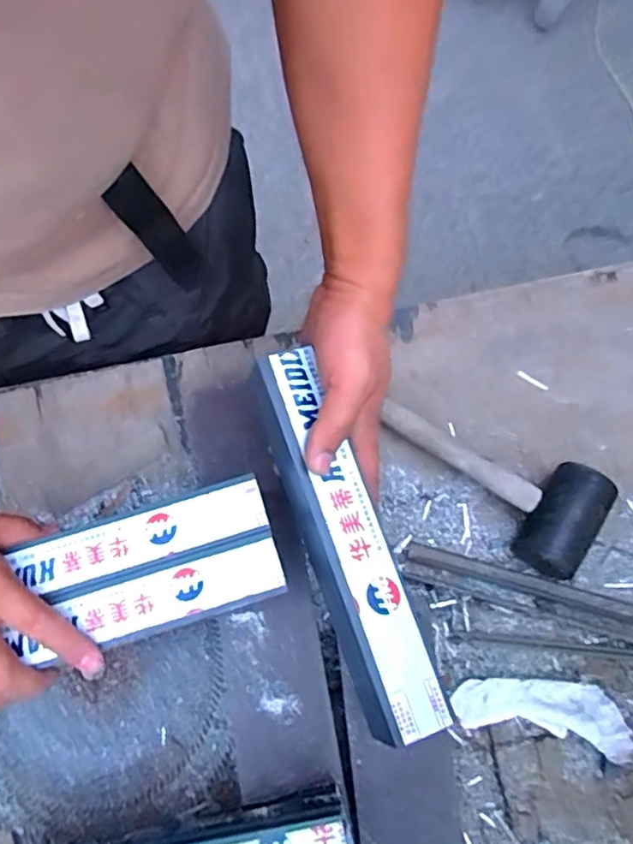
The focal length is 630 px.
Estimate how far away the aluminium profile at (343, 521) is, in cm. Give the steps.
Opposite edges: (275, 353), (418, 742)
Physical size ~ 28.5 cm
Size in the image = sqrt((418 - 275)**2 + (742 - 353)**2) = 414 px
Depth = focal length * physical size / size in the image = 630 * 28.5 / 414 = 43.4 cm
